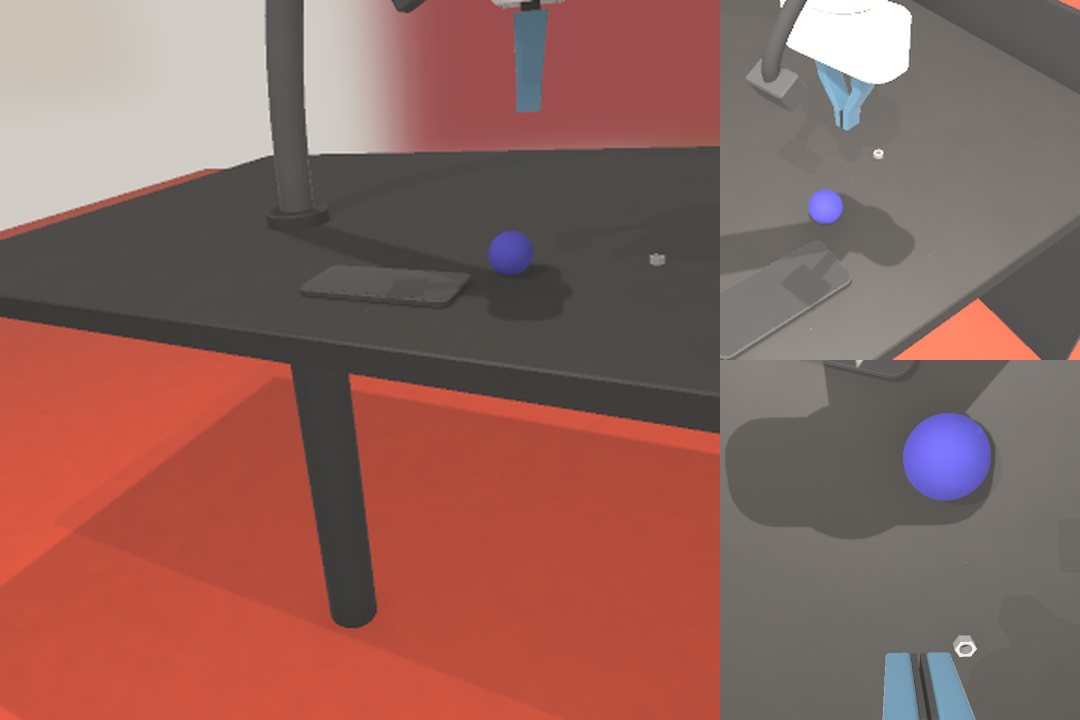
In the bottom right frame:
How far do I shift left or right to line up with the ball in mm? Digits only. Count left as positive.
-26
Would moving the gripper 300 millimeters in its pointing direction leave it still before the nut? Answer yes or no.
No.
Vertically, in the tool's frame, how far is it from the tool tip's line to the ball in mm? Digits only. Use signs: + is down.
-22
